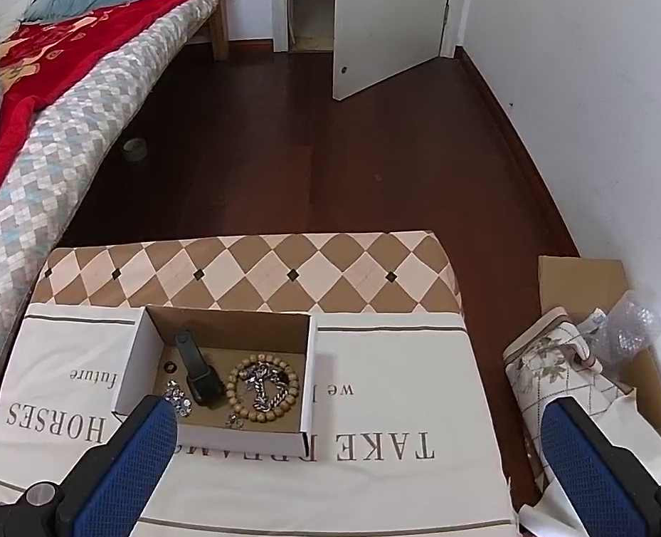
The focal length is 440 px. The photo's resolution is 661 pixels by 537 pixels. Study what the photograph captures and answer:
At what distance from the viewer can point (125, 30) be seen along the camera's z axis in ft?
3.609

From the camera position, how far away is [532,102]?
1323 millimetres

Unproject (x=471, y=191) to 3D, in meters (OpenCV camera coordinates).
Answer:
(0.460, -0.252, 1.375)

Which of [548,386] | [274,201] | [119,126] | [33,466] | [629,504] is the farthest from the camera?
[274,201]

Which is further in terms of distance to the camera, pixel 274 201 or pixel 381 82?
pixel 381 82

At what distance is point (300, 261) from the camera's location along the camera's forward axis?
56.0cm

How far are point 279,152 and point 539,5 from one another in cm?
105.4

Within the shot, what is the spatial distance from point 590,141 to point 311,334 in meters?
1.005

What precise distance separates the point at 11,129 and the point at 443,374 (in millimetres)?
913

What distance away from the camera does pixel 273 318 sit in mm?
431

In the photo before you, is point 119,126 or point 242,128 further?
point 242,128

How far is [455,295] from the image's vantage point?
54.0 cm

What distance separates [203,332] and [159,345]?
59 millimetres

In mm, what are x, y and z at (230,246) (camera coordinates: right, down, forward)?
(-134, -29, 577)

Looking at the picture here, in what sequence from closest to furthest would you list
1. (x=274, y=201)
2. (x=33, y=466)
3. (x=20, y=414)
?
(x=33, y=466) < (x=20, y=414) < (x=274, y=201)

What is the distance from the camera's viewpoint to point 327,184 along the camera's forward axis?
54.20 inches

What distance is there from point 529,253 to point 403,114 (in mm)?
799

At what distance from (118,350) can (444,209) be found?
1.074m

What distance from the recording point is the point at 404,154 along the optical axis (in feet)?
4.895

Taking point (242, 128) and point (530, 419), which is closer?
point (530, 419)

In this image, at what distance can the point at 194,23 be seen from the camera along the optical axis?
1.347m

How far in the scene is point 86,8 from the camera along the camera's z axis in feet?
4.521

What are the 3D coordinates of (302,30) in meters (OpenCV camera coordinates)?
(-0.182, -1.410, 2.333)
